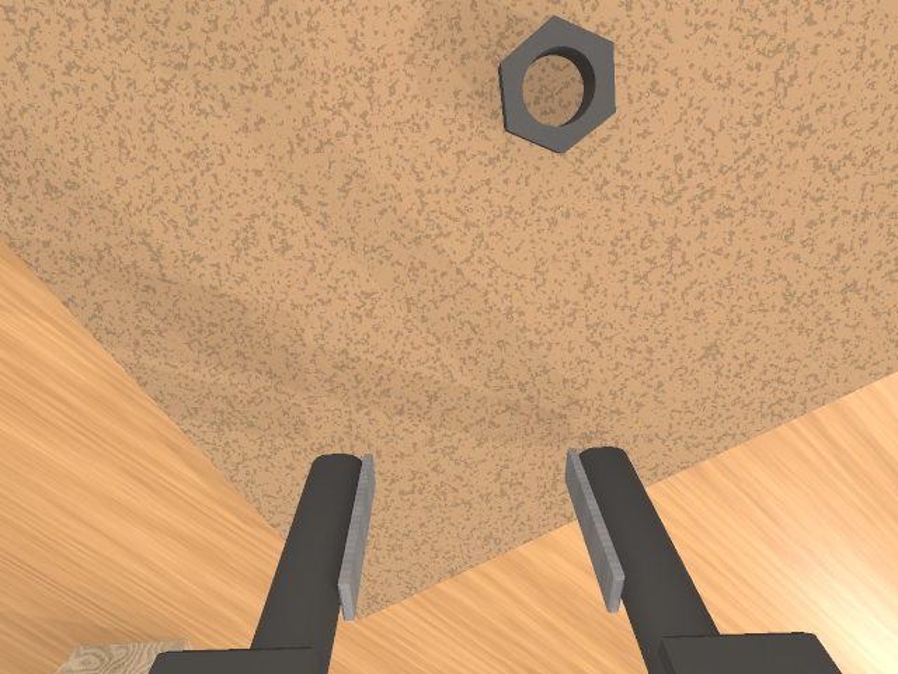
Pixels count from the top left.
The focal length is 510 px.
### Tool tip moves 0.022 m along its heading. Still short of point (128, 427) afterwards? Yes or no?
yes

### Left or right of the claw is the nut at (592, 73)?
right

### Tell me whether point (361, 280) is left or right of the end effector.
left

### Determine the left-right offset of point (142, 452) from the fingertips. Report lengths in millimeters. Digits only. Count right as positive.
-104

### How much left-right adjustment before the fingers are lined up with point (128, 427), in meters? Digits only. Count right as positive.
-0.107

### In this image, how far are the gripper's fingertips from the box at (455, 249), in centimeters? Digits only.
5.0

